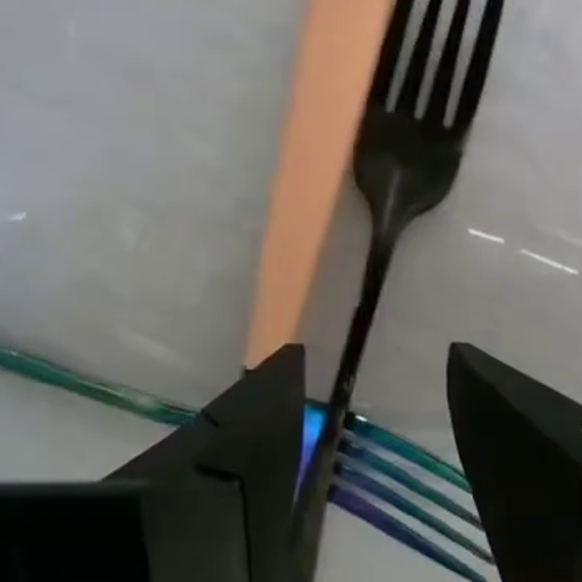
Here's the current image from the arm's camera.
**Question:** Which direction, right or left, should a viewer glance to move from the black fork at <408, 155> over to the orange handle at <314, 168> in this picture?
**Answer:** Left

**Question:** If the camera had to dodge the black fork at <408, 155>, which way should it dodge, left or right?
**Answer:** Left

